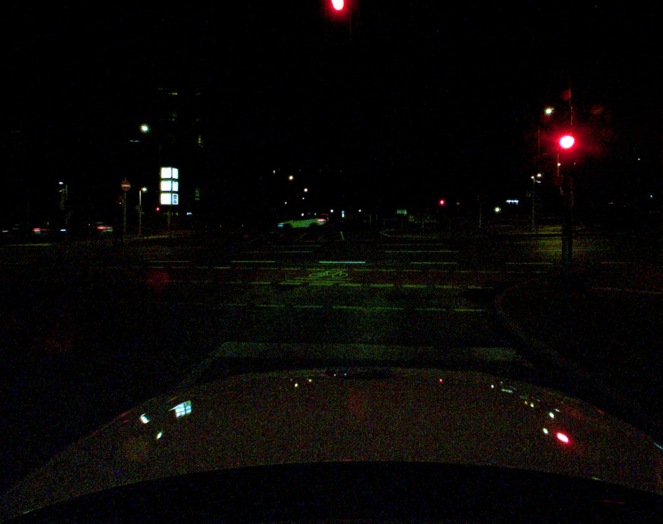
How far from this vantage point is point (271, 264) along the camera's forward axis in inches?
511

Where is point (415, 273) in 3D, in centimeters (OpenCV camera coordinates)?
(219, 30, 1084)

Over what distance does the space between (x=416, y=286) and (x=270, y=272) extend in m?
4.13

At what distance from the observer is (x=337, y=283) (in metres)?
9.44

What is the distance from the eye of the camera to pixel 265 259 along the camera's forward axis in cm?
1453

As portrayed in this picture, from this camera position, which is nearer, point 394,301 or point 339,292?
point 394,301

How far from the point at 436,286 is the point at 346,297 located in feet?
7.41

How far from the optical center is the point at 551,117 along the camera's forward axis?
46.1 metres

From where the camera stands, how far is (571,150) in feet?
26.3

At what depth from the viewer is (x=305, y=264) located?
42.9 ft

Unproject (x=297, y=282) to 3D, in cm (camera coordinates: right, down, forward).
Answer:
(-78, 44, 962)

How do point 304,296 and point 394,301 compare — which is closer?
point 394,301

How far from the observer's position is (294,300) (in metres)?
7.73

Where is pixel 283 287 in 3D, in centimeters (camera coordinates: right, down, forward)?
(-103, 52, 898)

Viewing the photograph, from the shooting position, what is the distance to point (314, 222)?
40.2 m

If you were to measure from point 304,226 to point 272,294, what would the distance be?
106 ft

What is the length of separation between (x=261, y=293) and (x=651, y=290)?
24.2 feet

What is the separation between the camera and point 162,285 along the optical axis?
30.6 feet

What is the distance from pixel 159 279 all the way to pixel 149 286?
1.04m

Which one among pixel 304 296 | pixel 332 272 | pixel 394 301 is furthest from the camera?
pixel 332 272

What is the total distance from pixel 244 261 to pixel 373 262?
4.30 m

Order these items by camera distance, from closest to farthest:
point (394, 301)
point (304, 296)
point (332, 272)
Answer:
1. point (394, 301)
2. point (304, 296)
3. point (332, 272)
